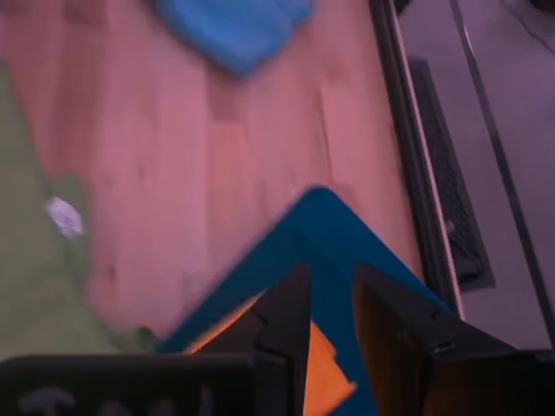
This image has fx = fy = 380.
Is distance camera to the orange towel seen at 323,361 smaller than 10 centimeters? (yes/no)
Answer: No.
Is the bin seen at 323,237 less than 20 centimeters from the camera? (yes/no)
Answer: No.
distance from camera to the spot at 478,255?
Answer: I'd say 78.3 centimeters.
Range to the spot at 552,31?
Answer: It's 250.8 centimeters away.
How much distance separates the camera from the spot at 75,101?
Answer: 33.1 centimeters.
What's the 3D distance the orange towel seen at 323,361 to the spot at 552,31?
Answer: Looks like 320.5 centimeters.
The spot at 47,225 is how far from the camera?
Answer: That's 28.2 centimeters.
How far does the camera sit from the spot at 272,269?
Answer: Around 33.9 centimeters.
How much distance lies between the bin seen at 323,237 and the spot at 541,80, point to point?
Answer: The distance is about 264.9 centimeters.
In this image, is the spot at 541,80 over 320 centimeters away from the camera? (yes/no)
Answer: No.
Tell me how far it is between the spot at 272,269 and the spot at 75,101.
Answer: That's roughly 22.5 centimeters.
